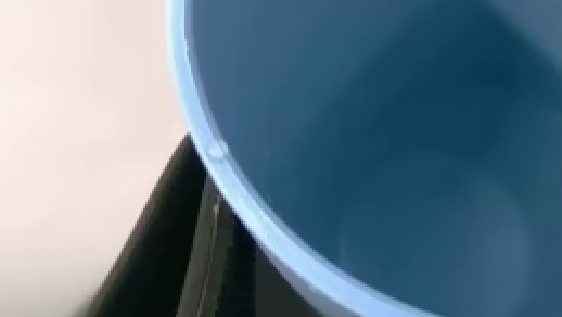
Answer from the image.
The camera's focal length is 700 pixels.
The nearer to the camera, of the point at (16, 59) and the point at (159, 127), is the point at (16, 59).
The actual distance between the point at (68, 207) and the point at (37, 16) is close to 14.0 centimetres.
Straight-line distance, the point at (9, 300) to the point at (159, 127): 16.5 centimetres.
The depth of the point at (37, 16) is 33.4 centimetres.
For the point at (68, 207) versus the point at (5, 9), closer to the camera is the point at (5, 9).
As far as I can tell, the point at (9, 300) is 48.5 centimetres from the camera.
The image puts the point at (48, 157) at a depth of 40.3 centimetres.
